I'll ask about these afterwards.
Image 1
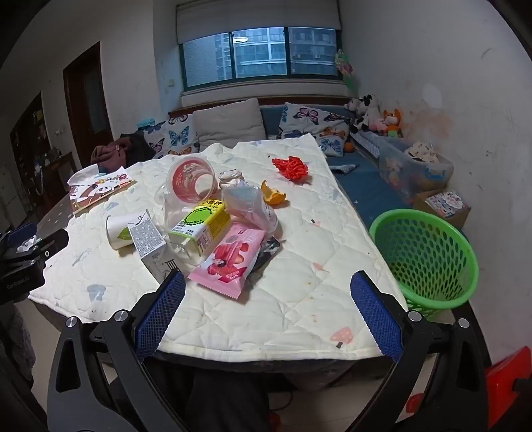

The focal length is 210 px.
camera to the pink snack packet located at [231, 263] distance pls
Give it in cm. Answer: 24.6 centimeters
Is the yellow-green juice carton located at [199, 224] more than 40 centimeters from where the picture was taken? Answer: nope
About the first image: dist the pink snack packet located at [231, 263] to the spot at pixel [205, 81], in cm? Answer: 273.8 centimeters
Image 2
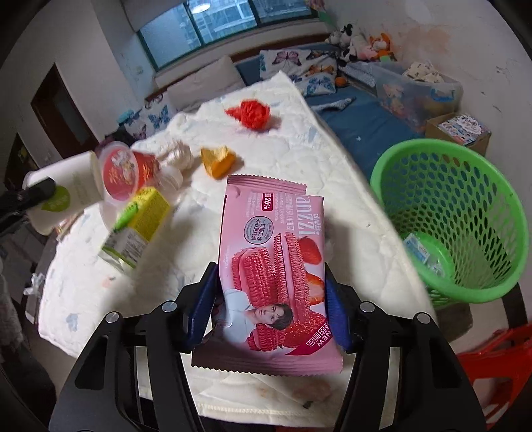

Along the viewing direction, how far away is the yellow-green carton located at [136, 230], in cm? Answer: 20.3 centimeters
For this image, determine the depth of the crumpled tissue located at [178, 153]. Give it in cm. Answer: 28.3 centimeters
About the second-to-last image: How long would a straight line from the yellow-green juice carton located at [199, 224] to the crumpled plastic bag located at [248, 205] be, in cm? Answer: 7.7 centimeters
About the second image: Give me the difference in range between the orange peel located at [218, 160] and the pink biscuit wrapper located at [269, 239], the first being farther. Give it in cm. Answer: 15.9 centimeters
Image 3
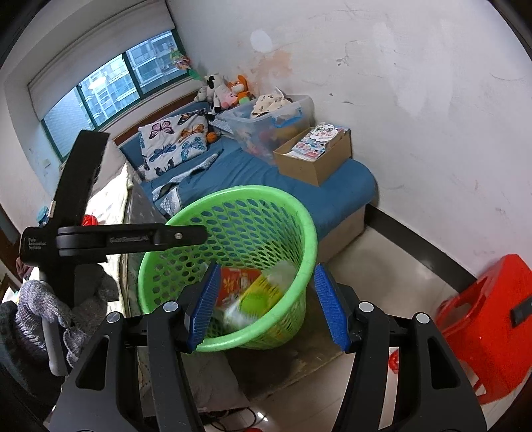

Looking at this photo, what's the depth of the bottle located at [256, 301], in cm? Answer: 31.9 centimeters
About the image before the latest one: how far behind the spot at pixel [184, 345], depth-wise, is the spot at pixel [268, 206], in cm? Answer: 6.6 centimeters
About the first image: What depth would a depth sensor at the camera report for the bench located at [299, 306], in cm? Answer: 22.1 centimeters
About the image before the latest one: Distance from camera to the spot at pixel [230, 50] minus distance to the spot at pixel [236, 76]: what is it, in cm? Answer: 35.9 centimeters
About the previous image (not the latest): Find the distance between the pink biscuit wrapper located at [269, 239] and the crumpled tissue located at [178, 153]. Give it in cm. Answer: 24.5 centimeters
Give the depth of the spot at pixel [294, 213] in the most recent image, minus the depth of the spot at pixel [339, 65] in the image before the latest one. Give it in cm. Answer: -90.9 centimeters
